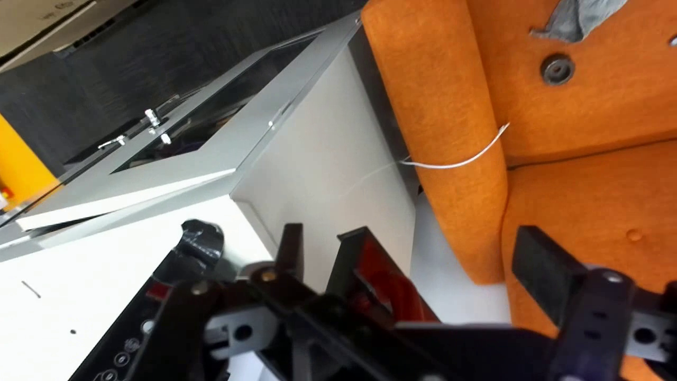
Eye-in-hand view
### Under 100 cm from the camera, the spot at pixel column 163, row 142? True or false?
true

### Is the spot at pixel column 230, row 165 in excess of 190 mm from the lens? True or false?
true

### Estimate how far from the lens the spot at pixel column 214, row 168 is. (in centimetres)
45.4 cm

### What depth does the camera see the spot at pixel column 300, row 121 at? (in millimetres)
543 mm

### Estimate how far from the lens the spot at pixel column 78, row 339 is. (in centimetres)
61.9 cm

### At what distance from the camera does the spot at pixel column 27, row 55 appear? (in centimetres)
107.5 cm

